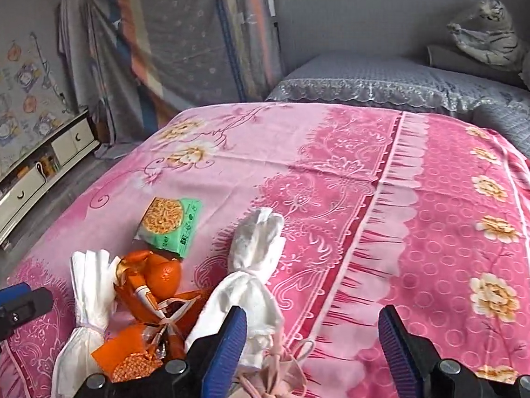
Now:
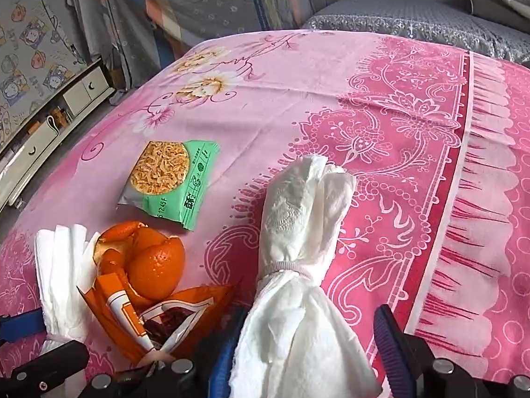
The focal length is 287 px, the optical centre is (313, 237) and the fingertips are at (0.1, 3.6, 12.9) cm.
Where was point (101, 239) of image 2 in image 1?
[123, 261]
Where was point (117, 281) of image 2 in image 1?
[141, 280]
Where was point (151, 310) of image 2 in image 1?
[159, 303]
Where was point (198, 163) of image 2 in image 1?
[189, 214]
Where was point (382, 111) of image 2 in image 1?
[319, 173]
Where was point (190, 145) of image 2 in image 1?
[183, 201]
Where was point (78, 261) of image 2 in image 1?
[103, 274]
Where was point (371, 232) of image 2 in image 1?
[302, 256]
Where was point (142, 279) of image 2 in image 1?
[155, 283]
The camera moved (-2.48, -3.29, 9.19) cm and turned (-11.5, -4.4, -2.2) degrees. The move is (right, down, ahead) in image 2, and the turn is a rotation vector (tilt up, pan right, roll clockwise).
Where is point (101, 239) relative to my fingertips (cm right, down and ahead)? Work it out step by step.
Match in image 1: (123, 261)
Lens distortion: large, but it mostly cancels out here
Without the rotation = (123, 261) rotated by (11.5, 4.4, 2.2) degrees = (153, 197)
Parallax in x = 153 - 101 = 52 px
Pixels from centre = 153 - 313 = -160 px
Depth = (focal length · move right - pixels from centre · move ahead) / parallax = (287 · (-2.48) - (-160) · 9.19) / 52 = (-711.76 - (-1470.4)) / 52 = 758.64 / 52 = 14.6 cm
Right of the camera ≈ -13.5 cm
Down from the camera ≈ 0.2 cm
Offset = (right, down, depth) - fingertips = (-13.5, 0.2, 14.6) - (0.1, 3.6, 12.9) = (-13.6, -3.4, 1.7) cm
If I closed now, would that point be between the fingertips? no
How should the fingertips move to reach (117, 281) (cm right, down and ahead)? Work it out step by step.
Match in image 1: (141, 280)
Lens distortion: large, but it mostly cancels out here
Without the rotation = (141, 280) rotated by (11.5, 4.4, 2.2) degrees = (170, 216)
Parallax in y = 216 - 281 = -65 px
Pixels from centre = 216 - 237 = -21 px
Depth = (focal length · move down - pixels from centre · move ahead) / parallax = (287 · (-3.29) - (-21) · 9.19) / (-65) = (-944.23 - (-192.99)) / (-65) = -751.24 / (-65) = 11.6 cm
Right of the camera ≈ -9.7 cm
Down from the camera ≈ 2.2 cm
Offset = (right, down, depth) - fingertips = (-9.7, 2.2, 11.6) - (0.1, 3.6, 12.9) = (-9.8, -1.4, -1.3) cm
If I closed now, would that point be between the fingertips? no
